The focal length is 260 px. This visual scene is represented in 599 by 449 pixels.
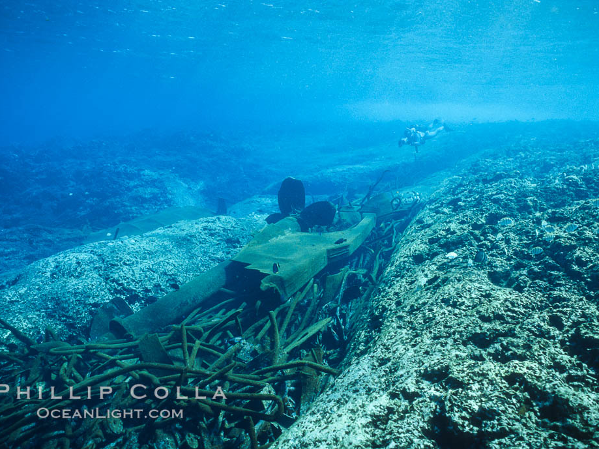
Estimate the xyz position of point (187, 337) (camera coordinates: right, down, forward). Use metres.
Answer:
(-1.54, 1.57, 3.72)

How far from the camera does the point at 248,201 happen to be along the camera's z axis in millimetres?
15140

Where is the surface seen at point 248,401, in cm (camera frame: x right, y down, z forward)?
(-51, 180, 270)

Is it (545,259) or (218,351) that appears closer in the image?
(545,259)

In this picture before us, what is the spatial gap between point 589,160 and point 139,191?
861 inches

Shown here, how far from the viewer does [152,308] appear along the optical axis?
4.17 meters

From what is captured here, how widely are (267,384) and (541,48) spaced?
150 feet

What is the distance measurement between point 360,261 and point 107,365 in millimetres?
4565

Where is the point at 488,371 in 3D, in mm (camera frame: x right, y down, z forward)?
(1305, 1012, 1767)

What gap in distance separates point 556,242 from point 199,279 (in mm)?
5190

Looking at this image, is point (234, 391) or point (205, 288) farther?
point (205, 288)

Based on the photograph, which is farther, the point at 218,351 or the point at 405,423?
the point at 218,351

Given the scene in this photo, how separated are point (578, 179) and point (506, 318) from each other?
570 centimetres

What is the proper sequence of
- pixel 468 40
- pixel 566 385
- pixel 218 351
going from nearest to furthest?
1. pixel 566 385
2. pixel 218 351
3. pixel 468 40

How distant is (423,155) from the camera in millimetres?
17367

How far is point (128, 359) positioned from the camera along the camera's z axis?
3.65m

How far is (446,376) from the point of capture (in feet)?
6.04

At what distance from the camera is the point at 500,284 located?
286 centimetres

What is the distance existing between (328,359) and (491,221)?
3696mm

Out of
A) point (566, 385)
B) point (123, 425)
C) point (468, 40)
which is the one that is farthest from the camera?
point (468, 40)

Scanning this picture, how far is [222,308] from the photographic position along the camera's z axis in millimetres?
4515

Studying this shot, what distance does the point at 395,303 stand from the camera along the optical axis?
308 centimetres

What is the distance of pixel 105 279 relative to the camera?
5.05 meters
